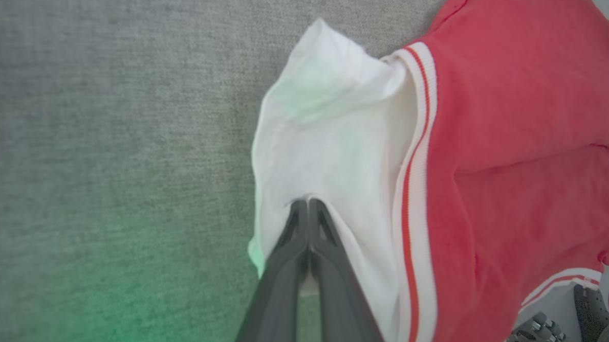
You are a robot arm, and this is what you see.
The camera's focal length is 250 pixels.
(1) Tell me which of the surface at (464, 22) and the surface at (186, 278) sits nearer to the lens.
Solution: the surface at (186, 278)
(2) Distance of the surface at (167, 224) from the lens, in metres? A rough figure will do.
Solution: about 0.08 meters
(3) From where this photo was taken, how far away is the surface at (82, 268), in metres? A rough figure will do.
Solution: about 0.07 meters
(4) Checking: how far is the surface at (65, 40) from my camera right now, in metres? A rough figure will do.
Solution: about 0.07 meters
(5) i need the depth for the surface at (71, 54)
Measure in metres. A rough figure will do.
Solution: about 0.07 meters
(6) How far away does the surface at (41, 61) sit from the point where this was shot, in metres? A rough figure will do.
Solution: about 0.07 meters
